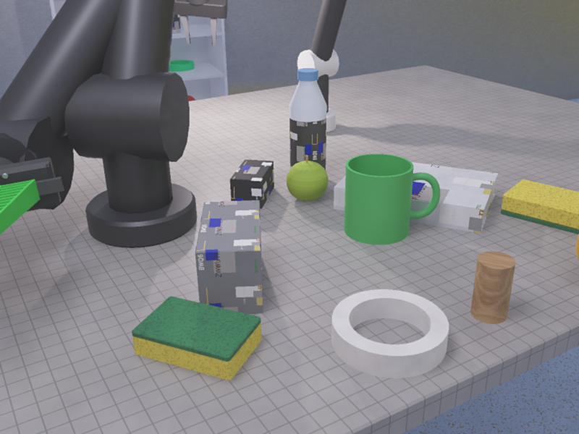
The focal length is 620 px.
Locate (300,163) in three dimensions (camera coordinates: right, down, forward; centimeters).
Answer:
(1.6, -7.6, 88.1)

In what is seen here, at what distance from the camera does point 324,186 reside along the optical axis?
2.872 ft

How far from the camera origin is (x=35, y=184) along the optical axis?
1.948ft

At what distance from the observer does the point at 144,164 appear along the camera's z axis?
29.83 inches

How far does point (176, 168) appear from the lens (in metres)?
1.024

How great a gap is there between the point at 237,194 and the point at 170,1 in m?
0.266

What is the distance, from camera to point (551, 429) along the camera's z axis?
1.332 metres

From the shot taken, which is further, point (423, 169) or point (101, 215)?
point (423, 169)

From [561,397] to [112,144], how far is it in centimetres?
118.3

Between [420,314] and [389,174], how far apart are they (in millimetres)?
255

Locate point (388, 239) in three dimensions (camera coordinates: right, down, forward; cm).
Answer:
(12.2, 2.8, 76.8)

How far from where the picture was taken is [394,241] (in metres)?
0.773

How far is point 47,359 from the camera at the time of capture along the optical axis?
1.883 feet

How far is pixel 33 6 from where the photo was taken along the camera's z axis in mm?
2561

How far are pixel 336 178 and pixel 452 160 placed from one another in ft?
0.688

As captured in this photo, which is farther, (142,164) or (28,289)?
(142,164)

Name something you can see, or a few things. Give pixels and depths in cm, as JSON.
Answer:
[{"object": "cylinder", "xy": [492, 287], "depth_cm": 59.9}, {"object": "mug", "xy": [382, 198], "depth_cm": 74.3}, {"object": "box", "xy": [230, 256], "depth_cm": 60.7}, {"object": "sponge", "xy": [197, 337], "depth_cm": 55.7}]

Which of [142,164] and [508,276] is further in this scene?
[142,164]
